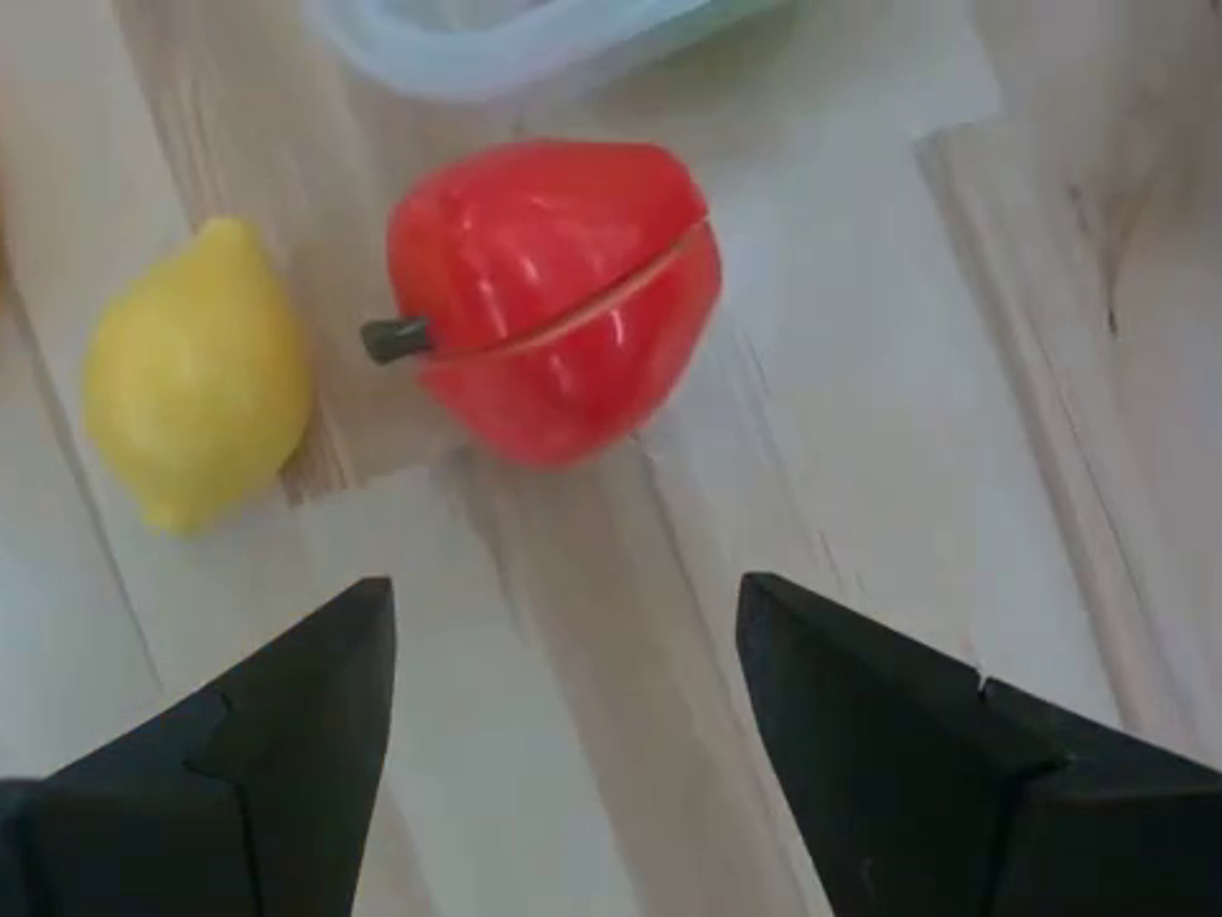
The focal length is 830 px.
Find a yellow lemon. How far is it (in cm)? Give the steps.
Pixel: (192, 370)
Endpoints: (140, 279), (264, 486)
Span in the image = sqrt((264 - 140)^2 + (486 - 279)^2) = 241 px
Actual span: about 4.6 cm
Depth = focal length * actual span / span in the image = 830 * 4.6 / 241 = 15.8 cm
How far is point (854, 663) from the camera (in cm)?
7.7
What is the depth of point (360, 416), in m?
0.187
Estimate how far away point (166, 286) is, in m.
0.156
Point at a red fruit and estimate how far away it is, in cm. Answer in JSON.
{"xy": [548, 291], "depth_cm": 13.5}
